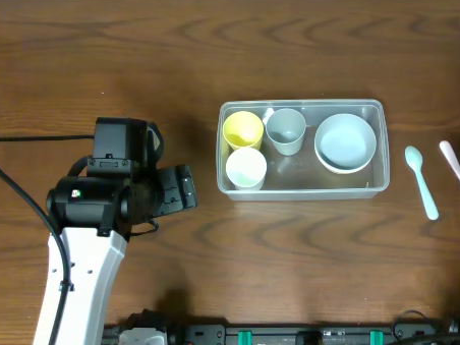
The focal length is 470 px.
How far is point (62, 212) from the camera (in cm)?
46.0
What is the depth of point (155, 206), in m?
0.61
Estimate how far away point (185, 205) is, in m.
0.66
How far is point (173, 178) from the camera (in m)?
0.65
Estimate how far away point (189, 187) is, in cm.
66.8
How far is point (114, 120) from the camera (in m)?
0.53
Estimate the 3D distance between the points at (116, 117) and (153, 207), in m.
0.13
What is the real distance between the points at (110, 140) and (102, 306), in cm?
18.3
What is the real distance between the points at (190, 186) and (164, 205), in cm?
4.6
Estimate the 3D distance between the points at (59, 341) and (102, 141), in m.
0.22
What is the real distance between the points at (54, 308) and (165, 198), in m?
0.25
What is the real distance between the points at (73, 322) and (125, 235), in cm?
10.2
